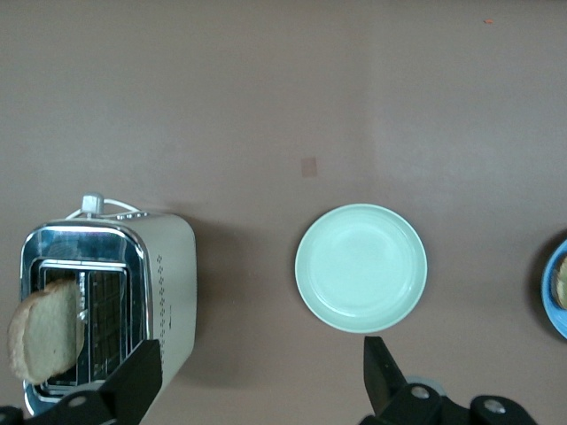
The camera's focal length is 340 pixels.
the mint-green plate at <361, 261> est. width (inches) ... 7.9
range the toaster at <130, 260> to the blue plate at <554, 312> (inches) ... 23.9
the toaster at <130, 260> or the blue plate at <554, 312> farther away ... blue plate
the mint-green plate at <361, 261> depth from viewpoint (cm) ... 54.0
